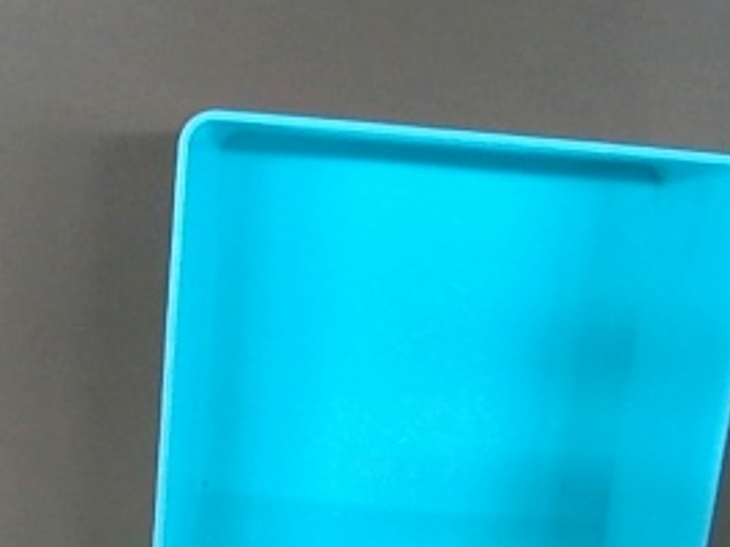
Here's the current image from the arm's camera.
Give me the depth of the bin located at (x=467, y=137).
Around 17.1 inches
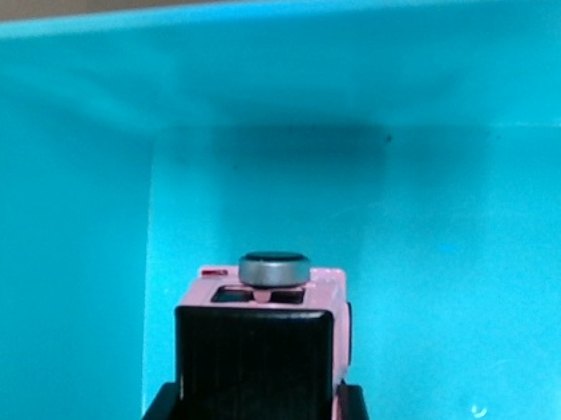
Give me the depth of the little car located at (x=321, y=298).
Around 5.5 inches
